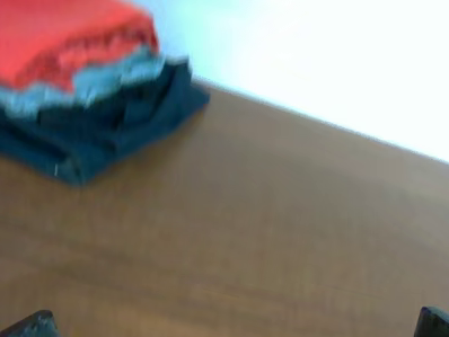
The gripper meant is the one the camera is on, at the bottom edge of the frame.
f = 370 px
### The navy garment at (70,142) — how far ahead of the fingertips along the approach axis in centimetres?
23.1 centimetres

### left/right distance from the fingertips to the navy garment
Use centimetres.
14.5 centimetres to the left

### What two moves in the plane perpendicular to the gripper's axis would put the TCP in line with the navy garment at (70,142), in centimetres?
14.5 centimetres to the left / 2.2 centimetres down

